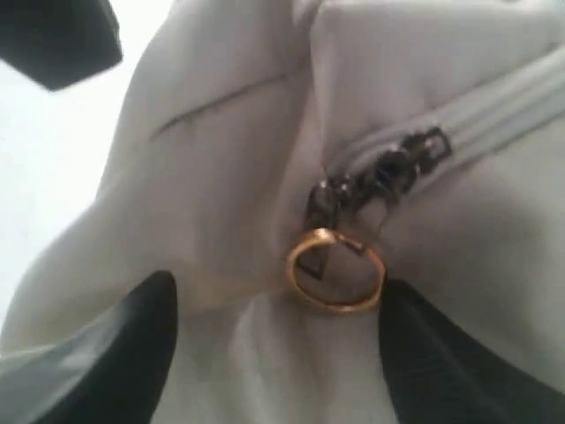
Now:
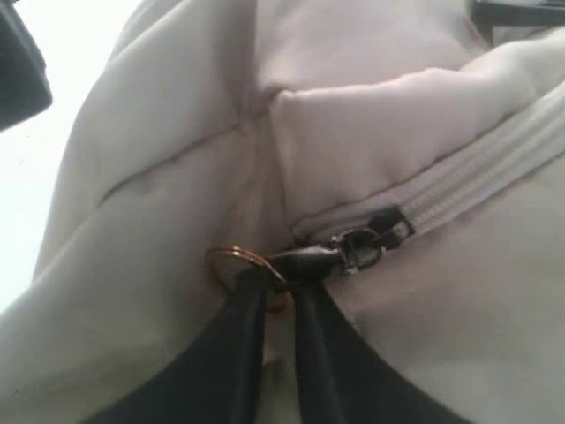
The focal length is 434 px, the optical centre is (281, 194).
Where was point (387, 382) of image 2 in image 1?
on the gripper
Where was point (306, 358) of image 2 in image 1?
on the gripper
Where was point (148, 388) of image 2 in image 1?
on the gripper
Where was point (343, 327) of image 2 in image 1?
on the gripper
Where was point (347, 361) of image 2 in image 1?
on the gripper
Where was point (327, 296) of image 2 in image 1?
on the gripper
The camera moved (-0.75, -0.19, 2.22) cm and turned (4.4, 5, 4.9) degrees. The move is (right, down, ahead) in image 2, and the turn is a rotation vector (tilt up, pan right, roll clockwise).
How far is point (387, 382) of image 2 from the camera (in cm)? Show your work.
Same point in image 1: it moves with the camera, so can't triangulate
Depth by eye ≈ 7.1 cm
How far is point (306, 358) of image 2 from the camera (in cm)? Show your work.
Same point in image 1: it moves with the camera, so can't triangulate
Depth by eye ≈ 9.1 cm
